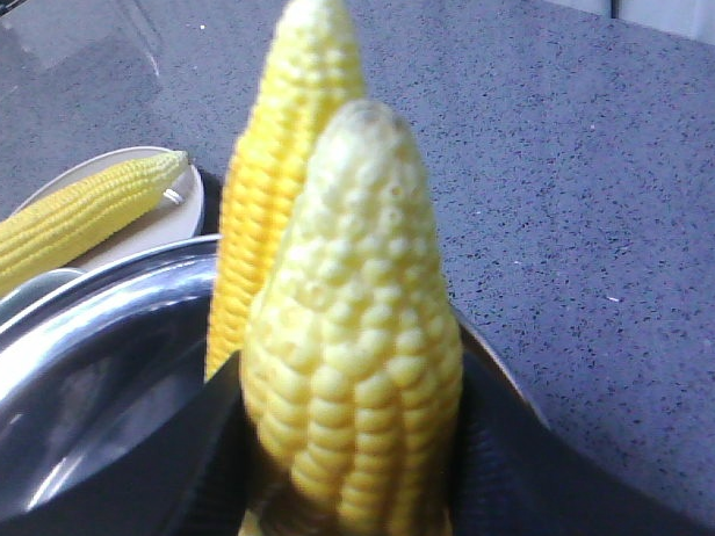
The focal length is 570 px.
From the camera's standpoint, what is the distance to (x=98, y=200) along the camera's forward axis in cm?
40.7

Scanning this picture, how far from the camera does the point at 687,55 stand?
1.249 ft

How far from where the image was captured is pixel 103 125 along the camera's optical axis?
56.6cm

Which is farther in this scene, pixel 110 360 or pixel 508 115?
pixel 508 115

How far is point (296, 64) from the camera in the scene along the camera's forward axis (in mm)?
118

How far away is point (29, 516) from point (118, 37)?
0.745 meters

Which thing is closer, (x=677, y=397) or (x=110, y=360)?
(x=110, y=360)

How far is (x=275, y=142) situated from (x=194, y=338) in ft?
0.397

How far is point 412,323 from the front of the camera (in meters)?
0.087

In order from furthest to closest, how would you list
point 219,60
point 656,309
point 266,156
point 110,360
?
point 219,60, point 656,309, point 110,360, point 266,156

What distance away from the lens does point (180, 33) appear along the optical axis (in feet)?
2.121

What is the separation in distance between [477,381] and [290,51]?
75 mm

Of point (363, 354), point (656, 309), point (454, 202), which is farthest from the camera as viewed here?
point (454, 202)

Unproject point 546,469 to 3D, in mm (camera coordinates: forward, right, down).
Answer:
(78, 25, 27)

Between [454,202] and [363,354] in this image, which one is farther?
[454,202]

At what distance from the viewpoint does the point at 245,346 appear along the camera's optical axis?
0.097 metres

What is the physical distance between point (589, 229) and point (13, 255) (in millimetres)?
374

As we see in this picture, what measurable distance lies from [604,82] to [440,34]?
155 mm

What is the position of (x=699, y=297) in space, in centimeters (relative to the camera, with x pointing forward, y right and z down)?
(28.2, 16.5, 1.4)

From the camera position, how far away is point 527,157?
37.1cm

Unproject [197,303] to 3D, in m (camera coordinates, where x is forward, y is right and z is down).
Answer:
(0.213, -0.059, 0.013)

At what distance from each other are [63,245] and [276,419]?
0.373 metres

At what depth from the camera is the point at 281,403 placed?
0.088 metres
